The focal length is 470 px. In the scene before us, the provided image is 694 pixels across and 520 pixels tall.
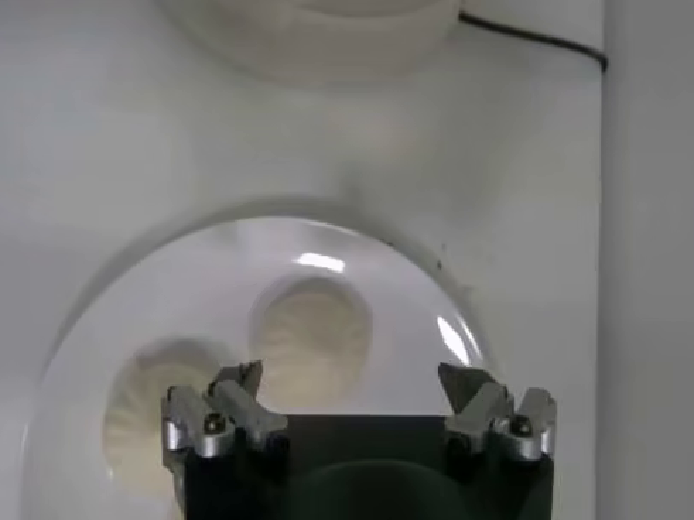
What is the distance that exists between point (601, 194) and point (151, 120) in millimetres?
383

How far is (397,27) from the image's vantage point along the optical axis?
1.290 feet

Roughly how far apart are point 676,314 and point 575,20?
0.928 feet

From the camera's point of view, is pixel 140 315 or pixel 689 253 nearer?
pixel 140 315

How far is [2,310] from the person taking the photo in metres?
0.290

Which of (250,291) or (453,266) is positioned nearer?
(250,291)

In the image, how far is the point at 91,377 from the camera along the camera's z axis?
28.7cm

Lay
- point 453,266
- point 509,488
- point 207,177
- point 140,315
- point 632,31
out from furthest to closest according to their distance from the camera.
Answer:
point 632,31 > point 453,266 > point 207,177 > point 140,315 > point 509,488

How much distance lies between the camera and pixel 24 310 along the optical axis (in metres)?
0.293

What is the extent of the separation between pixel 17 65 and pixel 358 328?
0.991 ft

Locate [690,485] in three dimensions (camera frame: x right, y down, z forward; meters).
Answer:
(0.236, 0.155, 0.326)

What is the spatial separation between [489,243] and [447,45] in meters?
0.175

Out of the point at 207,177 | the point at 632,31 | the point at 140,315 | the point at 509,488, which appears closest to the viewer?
the point at 509,488

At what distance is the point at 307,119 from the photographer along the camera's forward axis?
14.38 inches

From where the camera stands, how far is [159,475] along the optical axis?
287 mm

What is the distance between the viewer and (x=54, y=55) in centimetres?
32.5

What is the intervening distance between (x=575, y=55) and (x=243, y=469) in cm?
46.3

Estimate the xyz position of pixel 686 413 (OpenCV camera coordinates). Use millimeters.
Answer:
(240, 109, 337)

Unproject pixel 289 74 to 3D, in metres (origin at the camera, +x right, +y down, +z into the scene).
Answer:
(-0.046, -0.146, 0.367)

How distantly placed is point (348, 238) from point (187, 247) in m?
0.112

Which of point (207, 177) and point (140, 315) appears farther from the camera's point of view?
point (207, 177)

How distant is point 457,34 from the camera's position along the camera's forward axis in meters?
0.412

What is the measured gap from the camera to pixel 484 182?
1.300ft
